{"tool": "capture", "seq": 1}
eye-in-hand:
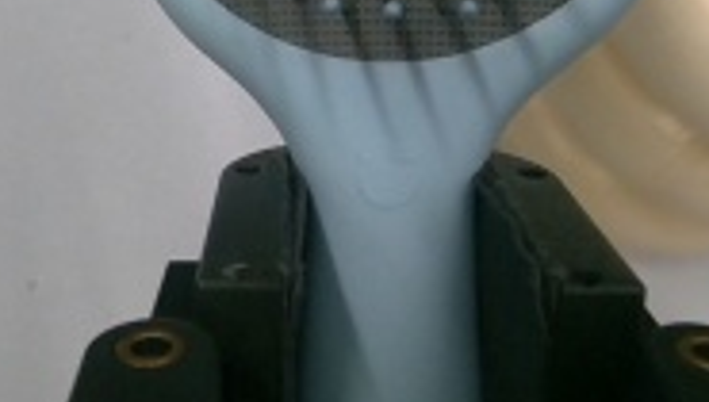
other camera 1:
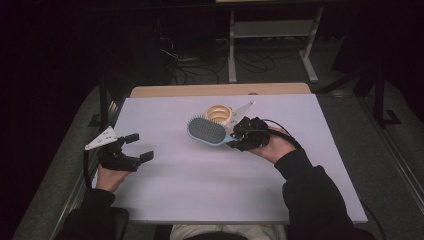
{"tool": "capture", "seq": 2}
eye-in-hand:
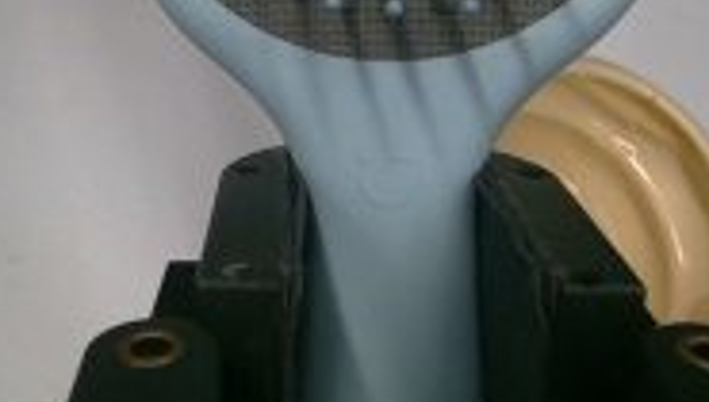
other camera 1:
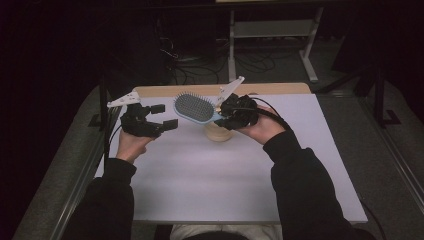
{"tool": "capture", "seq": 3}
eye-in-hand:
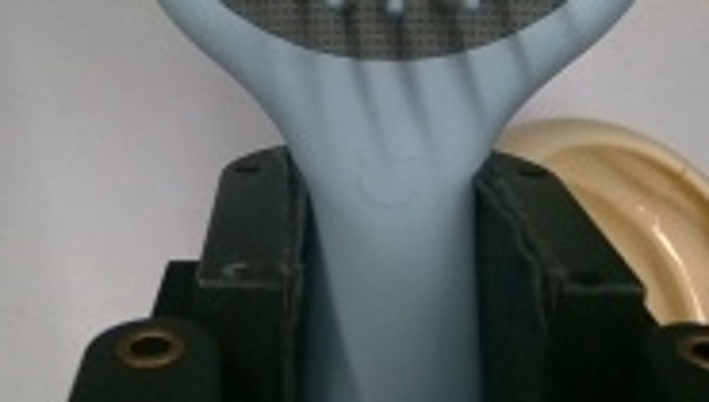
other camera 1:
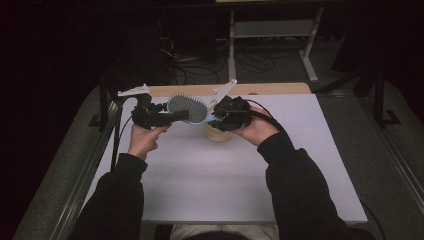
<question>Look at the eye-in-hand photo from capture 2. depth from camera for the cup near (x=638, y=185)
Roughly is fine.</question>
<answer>about 10in</answer>
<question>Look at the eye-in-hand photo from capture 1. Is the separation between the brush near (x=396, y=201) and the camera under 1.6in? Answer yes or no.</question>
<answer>no</answer>
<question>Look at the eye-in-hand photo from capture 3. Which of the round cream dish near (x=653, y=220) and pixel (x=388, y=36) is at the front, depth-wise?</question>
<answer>pixel (x=388, y=36)</answer>
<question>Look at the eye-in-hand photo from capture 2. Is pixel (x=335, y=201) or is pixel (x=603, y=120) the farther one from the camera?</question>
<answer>pixel (x=603, y=120)</answer>
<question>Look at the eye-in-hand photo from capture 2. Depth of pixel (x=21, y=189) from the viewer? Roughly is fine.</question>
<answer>about 11in</answer>
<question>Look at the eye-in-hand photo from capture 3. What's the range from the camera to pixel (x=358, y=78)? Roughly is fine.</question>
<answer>about 3in</answer>
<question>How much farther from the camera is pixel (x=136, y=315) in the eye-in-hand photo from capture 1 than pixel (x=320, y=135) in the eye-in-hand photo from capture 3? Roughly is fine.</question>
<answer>5in</answer>
